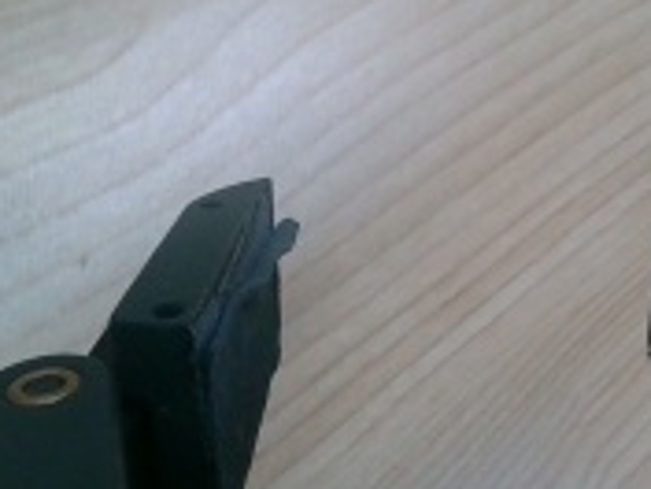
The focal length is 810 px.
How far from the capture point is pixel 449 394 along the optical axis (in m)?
0.15

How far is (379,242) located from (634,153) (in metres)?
0.07

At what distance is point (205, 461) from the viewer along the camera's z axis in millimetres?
77

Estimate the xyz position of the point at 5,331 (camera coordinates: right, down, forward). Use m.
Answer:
(-0.048, 0.013, 0.125)

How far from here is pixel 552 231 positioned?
164 mm

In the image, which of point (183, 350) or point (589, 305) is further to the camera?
point (589, 305)

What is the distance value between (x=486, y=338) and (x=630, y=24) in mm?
92

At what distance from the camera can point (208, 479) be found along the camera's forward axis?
0.08 m

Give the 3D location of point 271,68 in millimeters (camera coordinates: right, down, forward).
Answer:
(-10, -33, 152)

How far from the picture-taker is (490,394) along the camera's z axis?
0.15 meters

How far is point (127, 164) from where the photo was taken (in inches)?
5.42

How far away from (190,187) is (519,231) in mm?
66

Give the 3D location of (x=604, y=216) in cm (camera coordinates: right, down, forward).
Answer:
(6.1, -0.6, 17.0)

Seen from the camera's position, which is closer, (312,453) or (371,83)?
(312,453)

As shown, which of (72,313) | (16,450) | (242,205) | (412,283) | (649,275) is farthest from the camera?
(649,275)

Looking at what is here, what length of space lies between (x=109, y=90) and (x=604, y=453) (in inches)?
4.51

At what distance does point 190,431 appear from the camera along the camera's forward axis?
7.6 cm

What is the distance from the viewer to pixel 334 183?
15.0 centimetres

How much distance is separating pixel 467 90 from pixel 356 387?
67 millimetres

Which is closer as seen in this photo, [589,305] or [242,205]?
[242,205]

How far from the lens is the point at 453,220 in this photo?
15.7 centimetres

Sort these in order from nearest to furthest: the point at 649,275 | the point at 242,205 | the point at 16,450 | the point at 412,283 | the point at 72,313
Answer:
the point at 16,450
the point at 242,205
the point at 72,313
the point at 412,283
the point at 649,275
